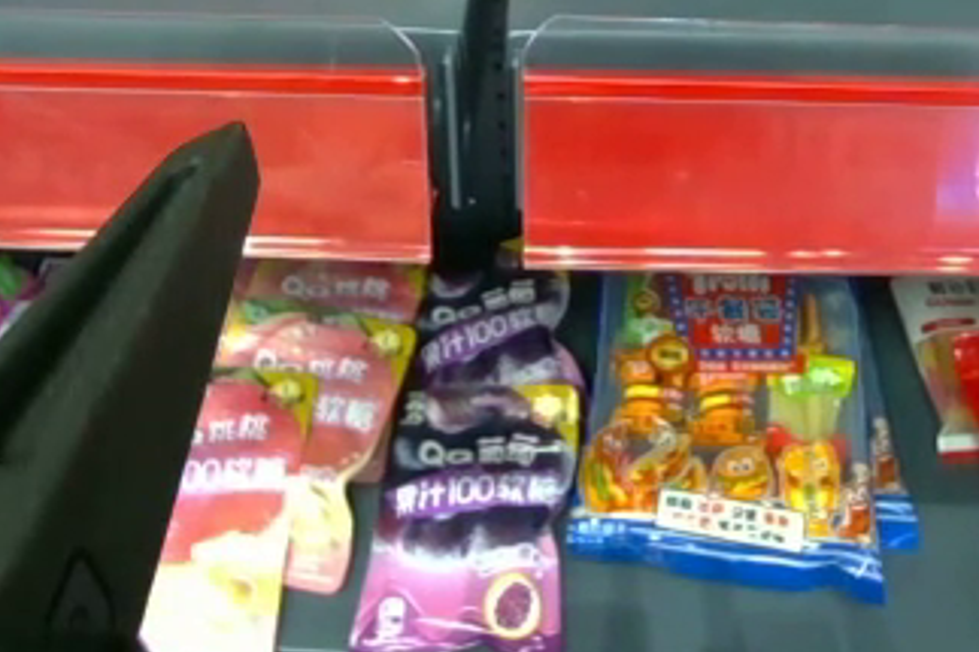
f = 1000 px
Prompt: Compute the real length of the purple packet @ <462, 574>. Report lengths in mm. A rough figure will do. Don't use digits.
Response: One hundred fifty-one millimetres.

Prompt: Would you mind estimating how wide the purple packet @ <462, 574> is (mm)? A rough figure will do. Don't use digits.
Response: One hundred millimetres.

